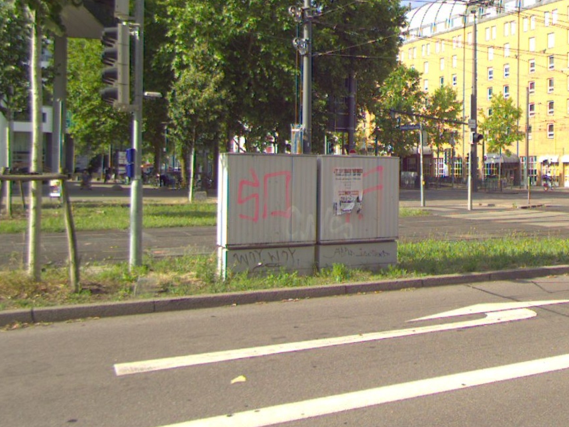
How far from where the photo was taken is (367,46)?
4180 centimetres

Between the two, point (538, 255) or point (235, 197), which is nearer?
point (235, 197)

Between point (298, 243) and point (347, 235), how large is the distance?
0.66m

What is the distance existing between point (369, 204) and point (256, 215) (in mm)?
1516

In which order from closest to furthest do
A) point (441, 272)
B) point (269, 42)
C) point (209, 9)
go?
point (441, 272) → point (269, 42) → point (209, 9)

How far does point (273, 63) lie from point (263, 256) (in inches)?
1171

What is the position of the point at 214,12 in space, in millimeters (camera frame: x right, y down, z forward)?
(-3647, -10211, 35017)

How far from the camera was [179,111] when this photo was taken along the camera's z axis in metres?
32.8

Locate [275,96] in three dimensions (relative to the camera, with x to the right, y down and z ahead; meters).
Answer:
(-0.52, -7.29, 42.85)

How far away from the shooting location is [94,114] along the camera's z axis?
201ft

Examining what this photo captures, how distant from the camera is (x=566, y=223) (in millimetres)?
17180

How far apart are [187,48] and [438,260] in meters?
25.2

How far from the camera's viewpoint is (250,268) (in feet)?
26.4

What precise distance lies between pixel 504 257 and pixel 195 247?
5213mm

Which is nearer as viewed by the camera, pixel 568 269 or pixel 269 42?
pixel 568 269

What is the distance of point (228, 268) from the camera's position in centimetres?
795

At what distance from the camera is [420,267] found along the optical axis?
323 inches

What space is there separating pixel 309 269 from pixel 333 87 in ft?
107

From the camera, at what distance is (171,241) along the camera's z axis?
13.6 meters

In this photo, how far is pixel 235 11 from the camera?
34.1 metres

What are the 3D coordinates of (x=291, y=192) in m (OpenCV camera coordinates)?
(0.10, -0.25, 8.13)

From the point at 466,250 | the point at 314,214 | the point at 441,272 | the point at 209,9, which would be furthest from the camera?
the point at 209,9

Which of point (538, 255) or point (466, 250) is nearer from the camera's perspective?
point (538, 255)
